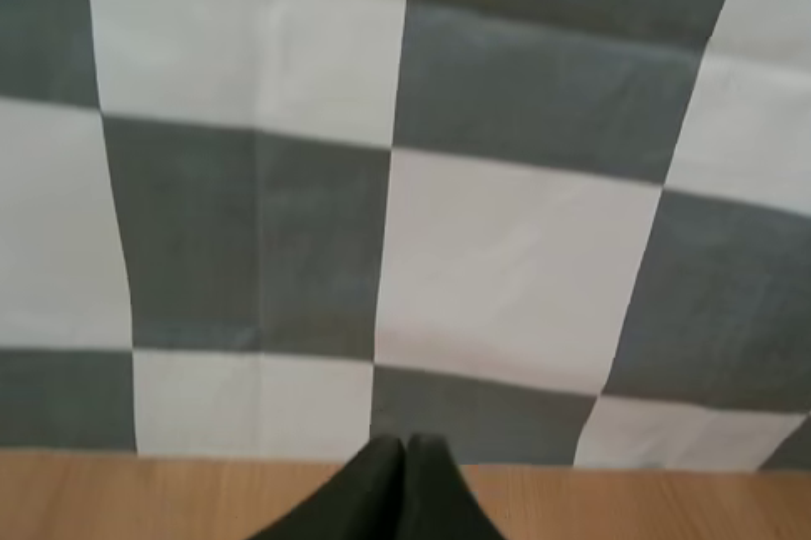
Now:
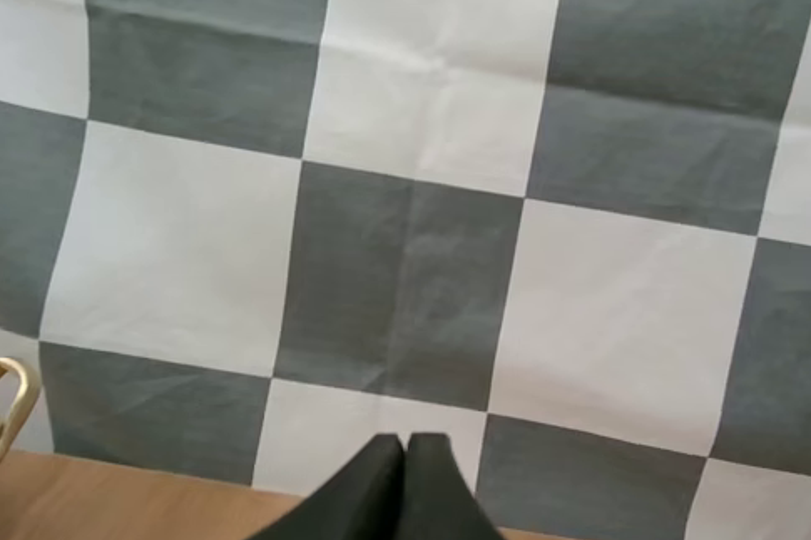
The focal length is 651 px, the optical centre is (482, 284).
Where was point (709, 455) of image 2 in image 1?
[601, 393]
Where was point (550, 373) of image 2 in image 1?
[437, 327]
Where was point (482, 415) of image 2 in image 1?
[369, 366]
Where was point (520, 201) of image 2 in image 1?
[387, 151]
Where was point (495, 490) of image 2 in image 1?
[386, 428]
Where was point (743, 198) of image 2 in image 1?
[650, 143]
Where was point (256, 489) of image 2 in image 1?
[143, 456]
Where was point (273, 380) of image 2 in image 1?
[134, 352]
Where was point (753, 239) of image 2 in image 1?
[658, 190]
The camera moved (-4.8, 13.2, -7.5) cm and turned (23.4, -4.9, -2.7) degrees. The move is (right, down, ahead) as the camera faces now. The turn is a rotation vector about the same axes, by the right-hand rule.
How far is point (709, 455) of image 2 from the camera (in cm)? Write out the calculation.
In image 1: (601, 393)
Lens distortion: small
With the camera's turn undone = (601, 393) rotated by (-23.4, 4.9, 2.7) degrees = (674, 720)
Parallax in y = 720 − 455 = 265 px
Pixels from centre = 720 − 284 = 436 px
Depth = (focal length × move down − pixels from centre × move ahead) / parallax = (651 × 13.2 − 436 × (-7.5)) / 265 = (8593.2 − (-3270)) / 265 = 11863.2 / 265 = 44.8 cm
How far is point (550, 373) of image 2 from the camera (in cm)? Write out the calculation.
In image 1: (437, 327)
Lens distortion: small
With the camera's turn undone = (437, 327) rotated by (-23.4, 4.9, 2.7) degrees = (482, 617)
Parallax in y = 617 − 373 = 244 px
Pixels from centre = 617 − 284 = 333 px
Depth = (focal length × move down − pixels from centre × move ahead) / parallax = (651 × 13.2 − 333 × (-7.5)) / 244 = (8593.2 − (-2497.5)) / 244 = 11090.7 / 244 = 45.5 cm
